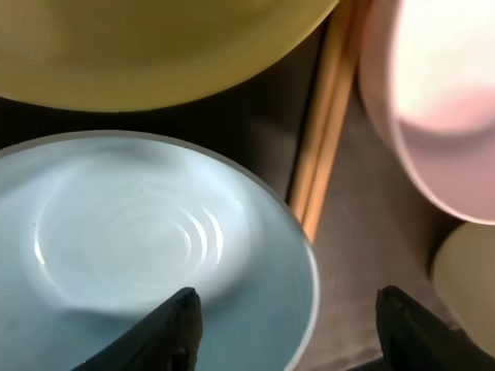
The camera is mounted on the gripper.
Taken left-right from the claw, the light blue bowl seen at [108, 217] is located 0.071 metres to the left.
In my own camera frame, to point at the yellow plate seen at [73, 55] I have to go up.
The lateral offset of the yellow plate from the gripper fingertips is 0.069 metres to the left.
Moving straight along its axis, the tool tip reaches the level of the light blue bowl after 0.045 metres.
